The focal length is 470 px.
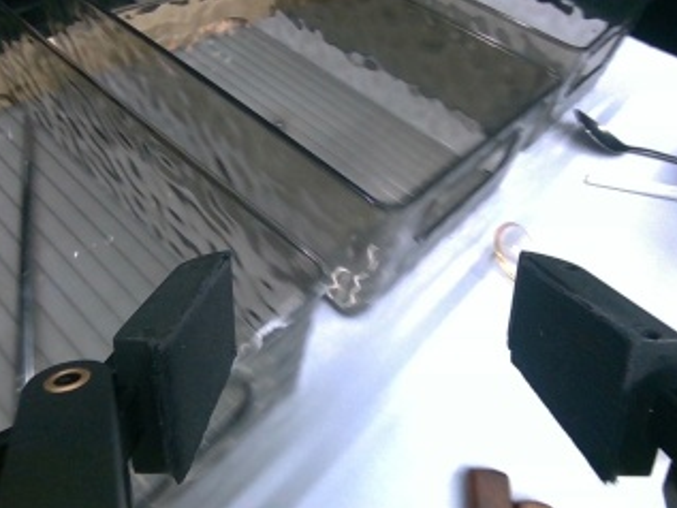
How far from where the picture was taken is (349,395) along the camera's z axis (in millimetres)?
198

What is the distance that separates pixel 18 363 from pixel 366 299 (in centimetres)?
14.6

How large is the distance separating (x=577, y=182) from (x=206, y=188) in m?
0.26

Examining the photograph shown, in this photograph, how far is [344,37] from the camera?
0.33 m

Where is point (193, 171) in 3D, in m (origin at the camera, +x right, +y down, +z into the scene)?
(-0.052, -0.029, 0.164)

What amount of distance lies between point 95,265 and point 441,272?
0.17 m

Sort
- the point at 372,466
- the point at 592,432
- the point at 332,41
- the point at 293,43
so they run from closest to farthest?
1. the point at 592,432
2. the point at 372,466
3. the point at 332,41
4. the point at 293,43

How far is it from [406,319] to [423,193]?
7.7cm

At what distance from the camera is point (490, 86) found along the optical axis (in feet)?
0.90

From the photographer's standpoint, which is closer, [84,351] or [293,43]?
[84,351]

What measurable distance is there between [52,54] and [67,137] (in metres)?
0.06

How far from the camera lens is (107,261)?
0.22 metres

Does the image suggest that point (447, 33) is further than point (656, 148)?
No

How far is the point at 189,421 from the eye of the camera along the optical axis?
7.5 cm

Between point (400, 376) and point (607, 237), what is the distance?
17.1 cm

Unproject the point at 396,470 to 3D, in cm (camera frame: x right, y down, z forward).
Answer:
(2.3, 8.5, 18.2)

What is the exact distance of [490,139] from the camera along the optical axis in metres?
0.20

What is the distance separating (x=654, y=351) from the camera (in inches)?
2.61

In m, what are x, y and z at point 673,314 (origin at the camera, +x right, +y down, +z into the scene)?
(0.184, 0.033, 0.255)

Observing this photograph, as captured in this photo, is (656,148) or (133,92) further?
(656,148)

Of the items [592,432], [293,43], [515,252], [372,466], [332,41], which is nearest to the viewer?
[592,432]

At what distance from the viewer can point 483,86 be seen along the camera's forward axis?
0.904 feet

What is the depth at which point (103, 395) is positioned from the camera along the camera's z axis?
6.1 centimetres
